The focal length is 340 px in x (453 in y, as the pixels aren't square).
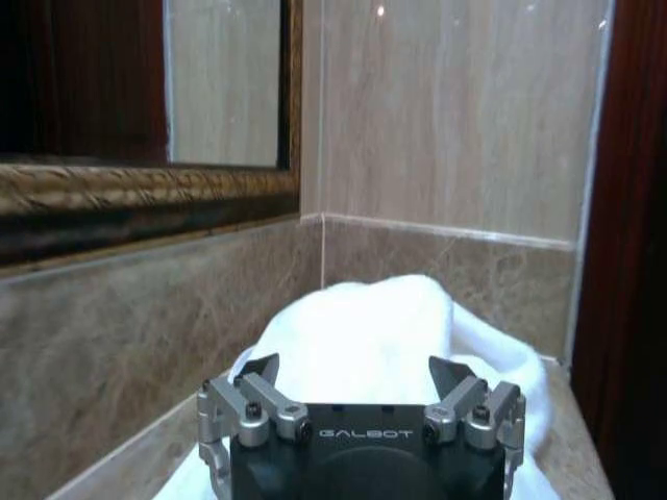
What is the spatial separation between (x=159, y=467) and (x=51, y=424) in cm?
7.7

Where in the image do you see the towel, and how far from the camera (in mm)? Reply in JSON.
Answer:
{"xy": [364, 333], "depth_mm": 301}

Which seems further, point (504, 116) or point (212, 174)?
point (504, 116)

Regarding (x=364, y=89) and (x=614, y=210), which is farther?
(x=364, y=89)

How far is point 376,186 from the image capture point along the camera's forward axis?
54.9 centimetres

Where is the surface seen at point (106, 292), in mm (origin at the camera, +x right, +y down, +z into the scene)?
(-176, 22, 257)

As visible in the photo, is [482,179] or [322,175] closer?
[482,179]

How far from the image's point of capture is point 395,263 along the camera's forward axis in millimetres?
534

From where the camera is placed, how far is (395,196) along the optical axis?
1.765 feet

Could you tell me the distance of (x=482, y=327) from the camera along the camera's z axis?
1.129ft

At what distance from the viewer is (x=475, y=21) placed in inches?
18.74

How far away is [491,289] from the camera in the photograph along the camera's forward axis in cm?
48.1

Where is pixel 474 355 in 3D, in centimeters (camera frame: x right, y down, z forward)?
(13.3, 7.6, 33.7)

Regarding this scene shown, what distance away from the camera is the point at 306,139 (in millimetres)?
543

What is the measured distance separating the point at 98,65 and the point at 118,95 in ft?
0.329

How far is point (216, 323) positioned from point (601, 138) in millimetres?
479

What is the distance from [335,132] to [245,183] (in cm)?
23.6

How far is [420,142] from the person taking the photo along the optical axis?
0.517 m
